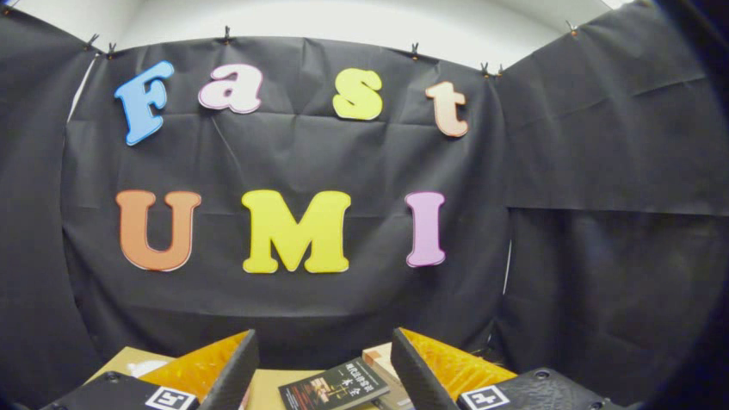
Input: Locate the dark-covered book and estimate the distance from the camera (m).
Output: x=332, y=390, 0.561 m
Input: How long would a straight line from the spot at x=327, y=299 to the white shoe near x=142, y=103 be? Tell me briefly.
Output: I don't see any white shoe in this image.
